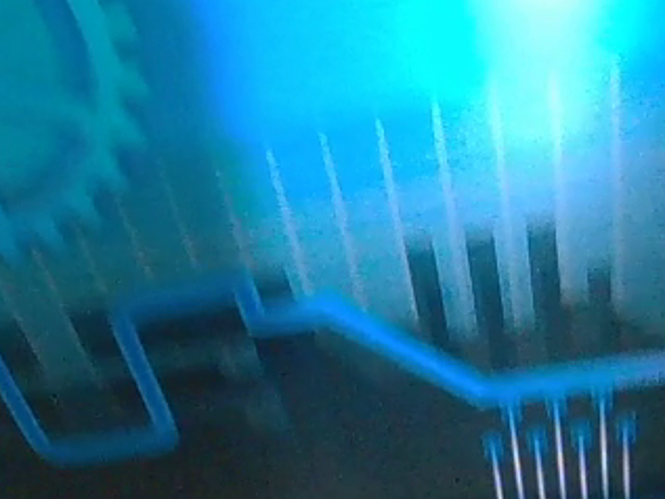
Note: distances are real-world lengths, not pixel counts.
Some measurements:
Distance between the spot at x=338, y=254 and the spot at x=271, y=474 please
Use a full sentence. -> Going straight from the spot at x=338, y=254 to the spot at x=271, y=474 covers 0.234m.
How far from the spot at x=187, y=51 is the spot at x=43, y=328? Use a full sentence. -> Between the spot at x=43, y=328 and the spot at x=187, y=51, the distance is 0.254m.
Compute the depth of the spot at x=594, y=156 in camera coordinates. Tell me briefly. -> The spot at x=594, y=156 sits 0.548m from the camera.
Estimate how far from the lens the spot at x=271, y=474 is. Use a full sentence. -> From the viewpoint of this photo, the spot at x=271, y=474 is 0.710m away.
What's the distance from my viewpoint to the spot at x=43, y=328? Tell me briefly. -> The scene depth at the spot at x=43, y=328 is 0.632m.
I need to know if the spot at x=523, y=145 is closer than 0.94m to the camera. Answer yes or no. -> yes
What's the depth of the spot at x=338, y=254 in this frame? Use a full sentence. -> Along the camera's viewing axis, the spot at x=338, y=254 is 0.593m out.
What distance is the spot at x=301, y=68 from the camera at? Use a full sentence. -> From the look of it, the spot at x=301, y=68 is 0.523m from the camera.
